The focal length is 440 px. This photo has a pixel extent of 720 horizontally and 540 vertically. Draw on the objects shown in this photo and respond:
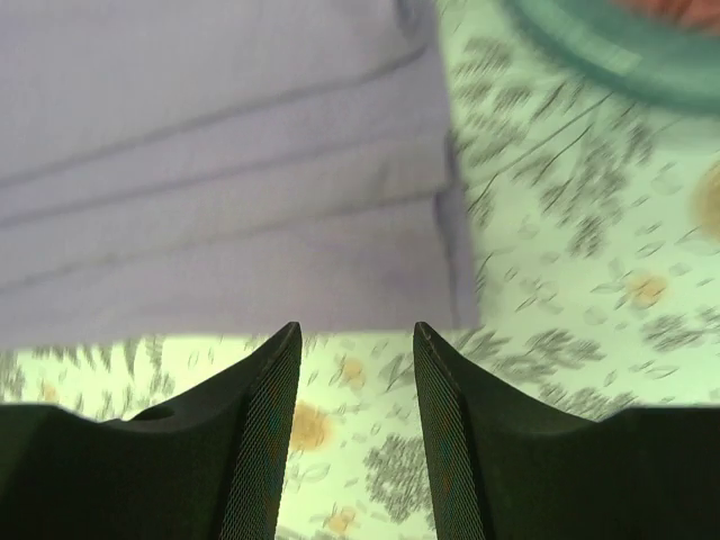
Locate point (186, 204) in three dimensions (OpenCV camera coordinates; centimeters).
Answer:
(-9.4, -3.8, 23.7)

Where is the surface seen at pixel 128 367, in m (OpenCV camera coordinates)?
(-0.149, 0.060, 0.283)

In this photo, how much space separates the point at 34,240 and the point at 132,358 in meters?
0.096

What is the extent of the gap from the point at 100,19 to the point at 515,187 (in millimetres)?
226

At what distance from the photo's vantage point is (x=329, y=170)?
20.8 cm

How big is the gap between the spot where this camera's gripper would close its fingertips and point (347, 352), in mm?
92

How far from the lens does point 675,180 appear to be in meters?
0.178

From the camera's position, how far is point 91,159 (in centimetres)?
25.0

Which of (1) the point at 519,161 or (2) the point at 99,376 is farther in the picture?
(2) the point at 99,376

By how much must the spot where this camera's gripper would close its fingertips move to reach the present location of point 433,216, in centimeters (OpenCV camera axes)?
(3.5, -4.6, 5.6)

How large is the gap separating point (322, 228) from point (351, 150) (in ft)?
0.133

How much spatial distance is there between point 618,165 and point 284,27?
0.160 metres

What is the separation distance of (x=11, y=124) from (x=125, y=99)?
84mm

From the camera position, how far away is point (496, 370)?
0.218 metres

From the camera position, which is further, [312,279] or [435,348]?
[312,279]

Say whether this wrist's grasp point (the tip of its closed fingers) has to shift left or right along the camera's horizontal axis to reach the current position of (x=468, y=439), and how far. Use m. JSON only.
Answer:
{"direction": "right", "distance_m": 0.019}

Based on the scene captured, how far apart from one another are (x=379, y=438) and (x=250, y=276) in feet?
0.376

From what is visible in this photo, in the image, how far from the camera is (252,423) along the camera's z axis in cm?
8.2

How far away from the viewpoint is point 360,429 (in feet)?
0.813

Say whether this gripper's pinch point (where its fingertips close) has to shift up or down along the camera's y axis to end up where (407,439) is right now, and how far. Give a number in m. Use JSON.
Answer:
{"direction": "down", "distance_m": 0.071}

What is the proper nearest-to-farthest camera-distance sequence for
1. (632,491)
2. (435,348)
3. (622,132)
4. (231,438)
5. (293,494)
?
(632,491) → (231,438) → (435,348) → (622,132) → (293,494)

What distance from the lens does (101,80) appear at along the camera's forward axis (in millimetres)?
235

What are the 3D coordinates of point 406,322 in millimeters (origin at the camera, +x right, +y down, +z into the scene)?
(23, 24, 221)

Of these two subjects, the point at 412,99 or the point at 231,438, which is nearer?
the point at 231,438

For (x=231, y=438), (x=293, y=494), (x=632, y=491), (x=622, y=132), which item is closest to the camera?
(x=632, y=491)

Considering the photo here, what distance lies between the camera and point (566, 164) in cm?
18.7

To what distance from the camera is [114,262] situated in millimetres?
262
